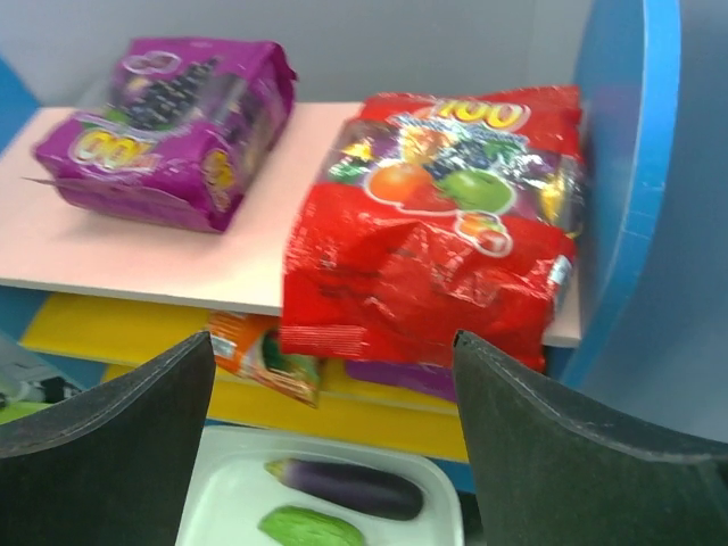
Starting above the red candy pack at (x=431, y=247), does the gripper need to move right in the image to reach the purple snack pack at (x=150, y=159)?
No

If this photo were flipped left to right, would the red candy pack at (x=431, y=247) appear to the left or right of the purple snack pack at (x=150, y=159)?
Left

